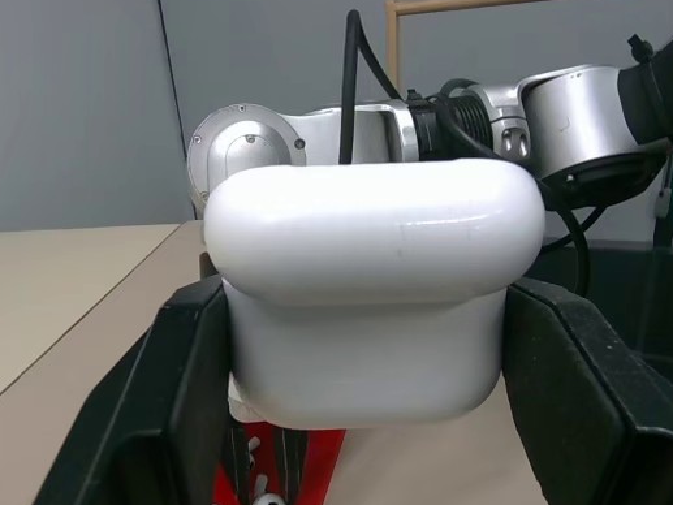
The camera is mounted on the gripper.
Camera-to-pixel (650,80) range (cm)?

27.1cm

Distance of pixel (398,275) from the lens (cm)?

7.7cm

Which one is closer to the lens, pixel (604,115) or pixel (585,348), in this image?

Pixel (585,348)

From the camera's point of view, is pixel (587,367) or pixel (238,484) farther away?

Pixel (238,484)

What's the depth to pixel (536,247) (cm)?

7.9cm

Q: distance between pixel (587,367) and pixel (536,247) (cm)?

2.0cm

